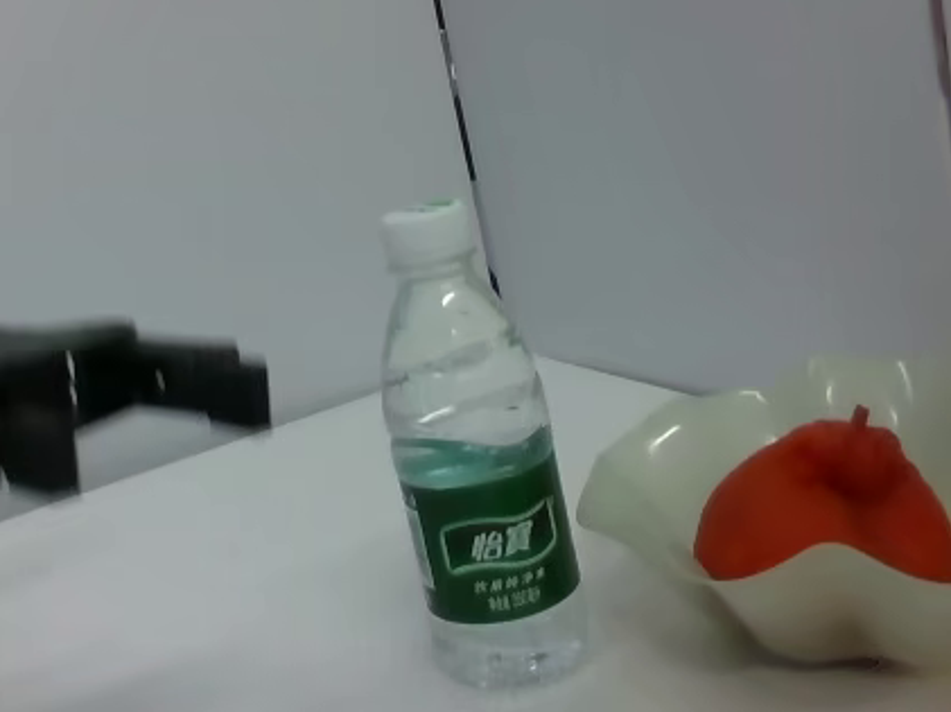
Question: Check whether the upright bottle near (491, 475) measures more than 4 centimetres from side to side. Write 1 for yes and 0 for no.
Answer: 1

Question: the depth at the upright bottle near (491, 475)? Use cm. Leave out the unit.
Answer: 48.1

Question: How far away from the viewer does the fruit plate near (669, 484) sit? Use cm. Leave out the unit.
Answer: 56.5

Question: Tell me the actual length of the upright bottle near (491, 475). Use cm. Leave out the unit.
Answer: 17.7

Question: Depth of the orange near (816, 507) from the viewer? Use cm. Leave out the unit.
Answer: 46.1

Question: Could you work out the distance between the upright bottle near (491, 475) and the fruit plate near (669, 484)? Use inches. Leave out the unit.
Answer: 4.6

